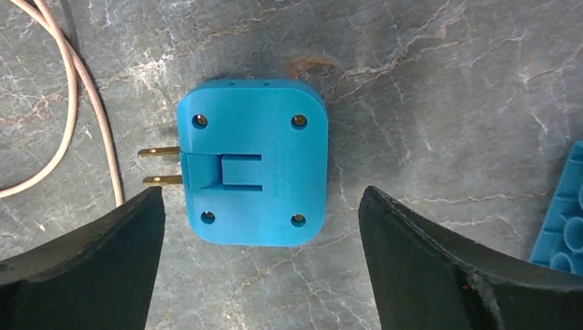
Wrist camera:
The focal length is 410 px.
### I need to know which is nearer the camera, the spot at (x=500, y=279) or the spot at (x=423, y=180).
The spot at (x=500, y=279)

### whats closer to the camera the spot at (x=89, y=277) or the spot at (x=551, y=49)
The spot at (x=89, y=277)

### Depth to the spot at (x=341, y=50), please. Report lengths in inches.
Roughly 5.8 inches

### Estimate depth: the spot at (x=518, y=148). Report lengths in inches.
Roughly 6.3 inches

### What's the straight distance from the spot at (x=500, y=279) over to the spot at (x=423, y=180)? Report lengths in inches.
Roughly 4.0 inches

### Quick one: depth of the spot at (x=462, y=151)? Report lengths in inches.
Roughly 6.4 inches

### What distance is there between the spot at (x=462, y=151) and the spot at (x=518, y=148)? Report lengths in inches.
Roughly 0.8 inches

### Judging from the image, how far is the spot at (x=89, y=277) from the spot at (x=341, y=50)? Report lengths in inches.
Roughly 4.4 inches

